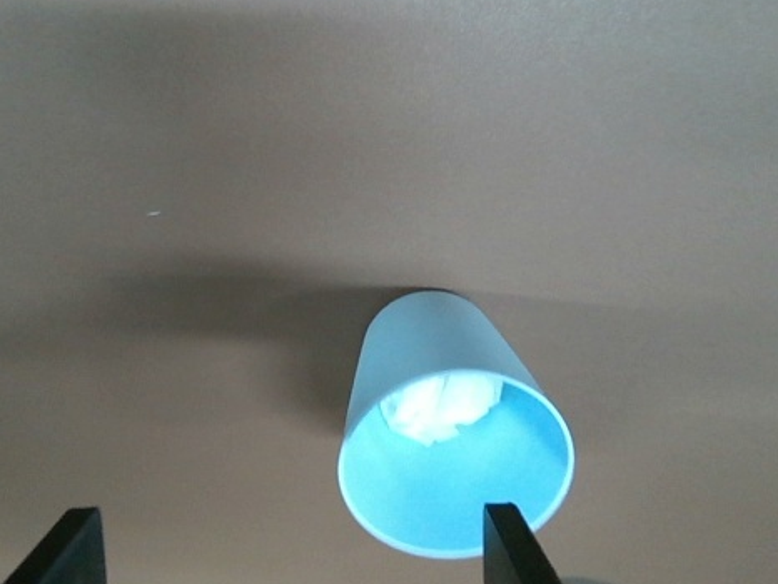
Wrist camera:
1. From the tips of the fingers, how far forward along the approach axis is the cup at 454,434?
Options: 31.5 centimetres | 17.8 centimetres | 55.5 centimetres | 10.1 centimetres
10.1 centimetres
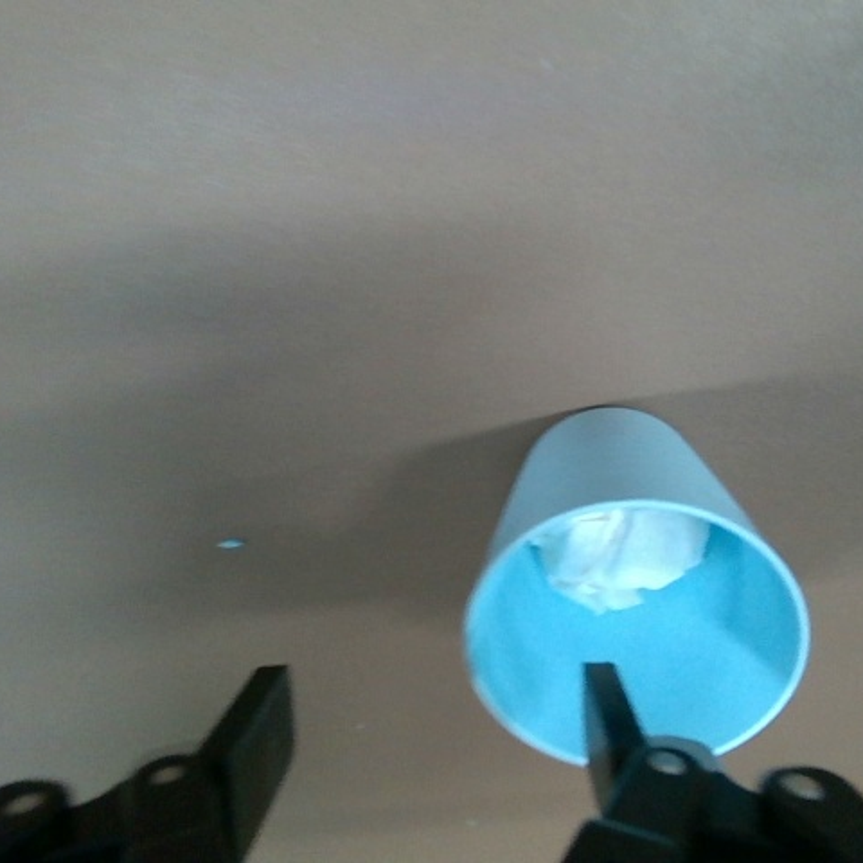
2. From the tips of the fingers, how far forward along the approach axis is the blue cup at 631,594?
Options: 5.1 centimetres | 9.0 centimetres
5.1 centimetres
